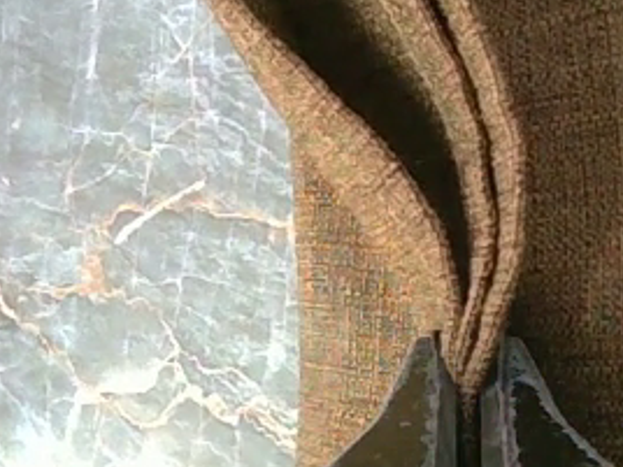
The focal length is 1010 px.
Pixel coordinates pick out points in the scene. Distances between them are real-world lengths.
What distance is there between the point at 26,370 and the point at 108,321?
1.49 inches

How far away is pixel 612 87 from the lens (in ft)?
0.44

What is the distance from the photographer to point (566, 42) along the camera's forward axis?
14.0cm

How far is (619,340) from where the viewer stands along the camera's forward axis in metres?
0.13

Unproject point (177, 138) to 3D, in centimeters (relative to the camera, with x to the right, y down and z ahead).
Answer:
(-2.7, -2.0, 22.2)

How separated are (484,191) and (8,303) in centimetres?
17.4

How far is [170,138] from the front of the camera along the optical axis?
224 millimetres

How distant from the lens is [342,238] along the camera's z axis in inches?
6.79

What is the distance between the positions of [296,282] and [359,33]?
0.05 metres

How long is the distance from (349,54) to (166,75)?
0.240 feet

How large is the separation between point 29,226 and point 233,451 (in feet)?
0.31

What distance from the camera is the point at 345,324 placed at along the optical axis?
0.568 feet

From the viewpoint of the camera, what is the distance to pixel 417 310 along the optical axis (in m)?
0.15

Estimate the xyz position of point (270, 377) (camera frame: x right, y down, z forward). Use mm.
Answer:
(-7, 28, 197)

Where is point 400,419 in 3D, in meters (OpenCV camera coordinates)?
(0.010, 0.020, 0.108)

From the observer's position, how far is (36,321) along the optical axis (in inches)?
10.30

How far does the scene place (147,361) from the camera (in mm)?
227
